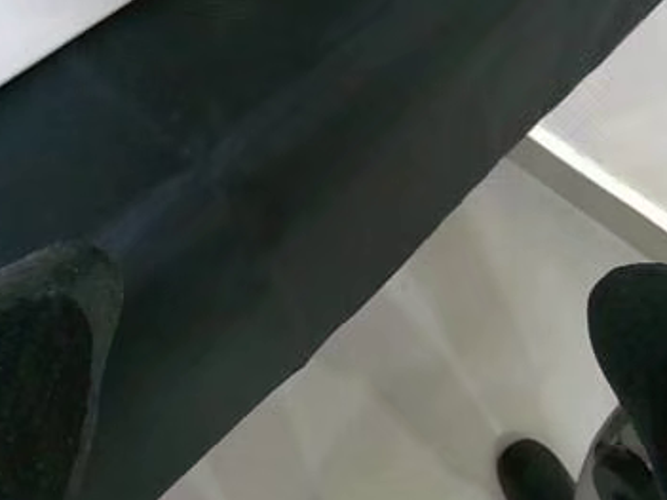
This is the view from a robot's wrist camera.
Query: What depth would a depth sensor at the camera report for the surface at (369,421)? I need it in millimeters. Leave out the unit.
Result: 837
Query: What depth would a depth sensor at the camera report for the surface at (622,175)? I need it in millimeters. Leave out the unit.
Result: 907
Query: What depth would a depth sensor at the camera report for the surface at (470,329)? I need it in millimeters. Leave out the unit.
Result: 865
